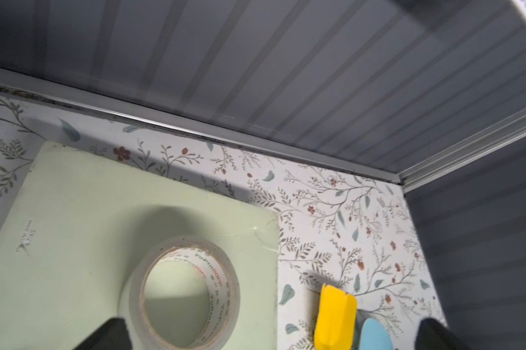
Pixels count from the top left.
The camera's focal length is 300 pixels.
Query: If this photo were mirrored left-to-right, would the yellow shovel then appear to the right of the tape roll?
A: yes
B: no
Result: B
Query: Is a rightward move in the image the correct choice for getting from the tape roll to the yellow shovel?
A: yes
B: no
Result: A
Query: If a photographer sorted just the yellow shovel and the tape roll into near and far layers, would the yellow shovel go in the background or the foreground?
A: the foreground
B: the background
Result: B
